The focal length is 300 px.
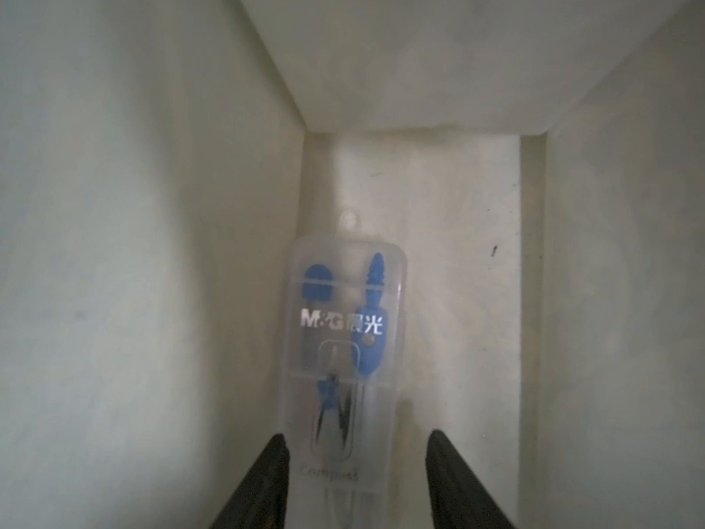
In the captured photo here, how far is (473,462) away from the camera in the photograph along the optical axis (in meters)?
0.143

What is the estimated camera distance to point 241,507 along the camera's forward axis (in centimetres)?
6.3

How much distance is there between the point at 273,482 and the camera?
2.91 inches

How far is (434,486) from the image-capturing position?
83 mm

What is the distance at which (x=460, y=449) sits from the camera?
144mm
